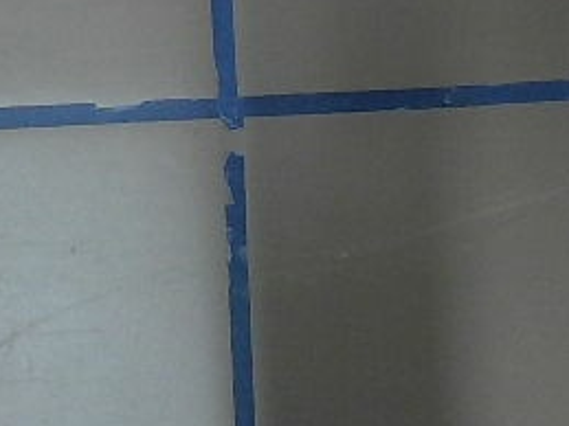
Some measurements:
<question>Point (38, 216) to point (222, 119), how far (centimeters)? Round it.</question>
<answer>Roughly 10 cm</answer>
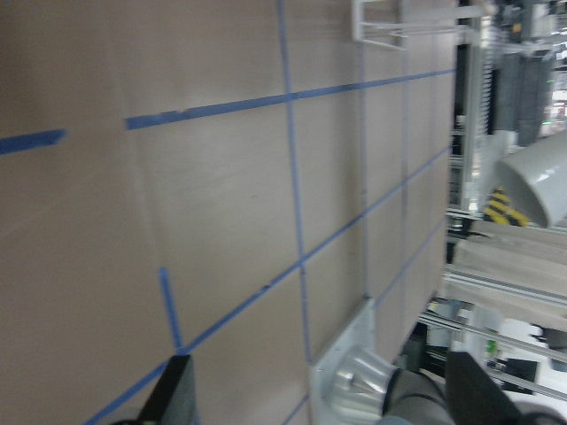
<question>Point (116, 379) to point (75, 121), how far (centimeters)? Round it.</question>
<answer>Roughly 25 cm</answer>
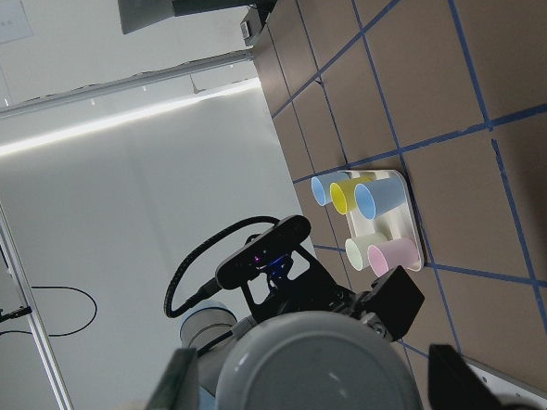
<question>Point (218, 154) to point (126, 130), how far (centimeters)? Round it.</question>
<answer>Roughly 48 cm</answer>
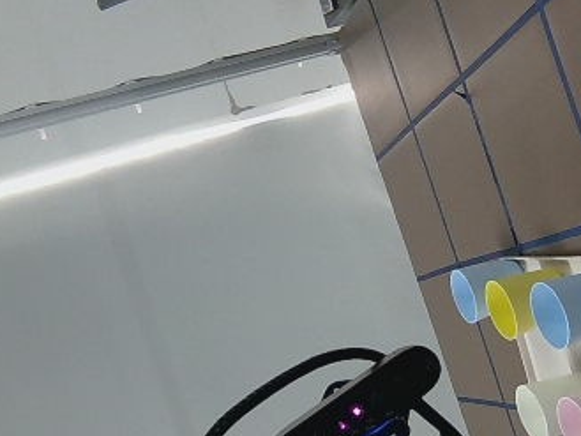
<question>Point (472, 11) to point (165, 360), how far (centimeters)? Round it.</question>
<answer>Roughly 154 cm</answer>
